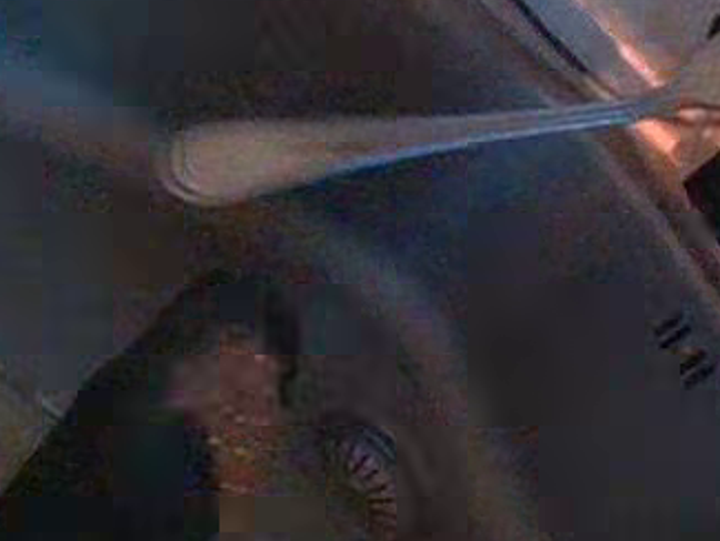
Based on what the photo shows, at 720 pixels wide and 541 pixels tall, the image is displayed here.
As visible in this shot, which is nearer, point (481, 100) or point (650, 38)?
point (481, 100)

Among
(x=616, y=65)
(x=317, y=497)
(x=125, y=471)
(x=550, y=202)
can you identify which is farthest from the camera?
(x=616, y=65)

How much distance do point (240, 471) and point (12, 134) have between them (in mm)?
368

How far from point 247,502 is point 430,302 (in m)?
0.487

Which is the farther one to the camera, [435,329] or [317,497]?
[435,329]

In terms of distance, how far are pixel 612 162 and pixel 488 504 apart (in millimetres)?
213

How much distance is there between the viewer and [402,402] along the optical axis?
0.536 m

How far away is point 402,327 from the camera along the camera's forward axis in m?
0.562

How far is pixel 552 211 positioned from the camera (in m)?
0.535

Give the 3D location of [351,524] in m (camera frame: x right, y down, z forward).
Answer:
(-0.004, 0.126, 0.450)

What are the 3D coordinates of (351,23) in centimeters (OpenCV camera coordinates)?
(-0.5, -12.8, 46.3)

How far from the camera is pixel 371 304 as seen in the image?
55.8 centimetres

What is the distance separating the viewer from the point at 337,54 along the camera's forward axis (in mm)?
473

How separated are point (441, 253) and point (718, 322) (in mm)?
175

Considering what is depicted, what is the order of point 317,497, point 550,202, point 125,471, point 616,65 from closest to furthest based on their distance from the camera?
point 125,471, point 317,497, point 550,202, point 616,65

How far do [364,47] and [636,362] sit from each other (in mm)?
233

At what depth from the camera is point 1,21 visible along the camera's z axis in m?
0.400

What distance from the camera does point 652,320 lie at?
1.644 ft

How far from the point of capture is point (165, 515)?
0.242 ft

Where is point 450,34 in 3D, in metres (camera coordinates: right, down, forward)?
(0.049, -0.129, 0.485)

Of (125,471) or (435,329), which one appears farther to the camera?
(435,329)

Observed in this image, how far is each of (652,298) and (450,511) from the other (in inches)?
6.62

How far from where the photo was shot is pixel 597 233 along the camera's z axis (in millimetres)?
526
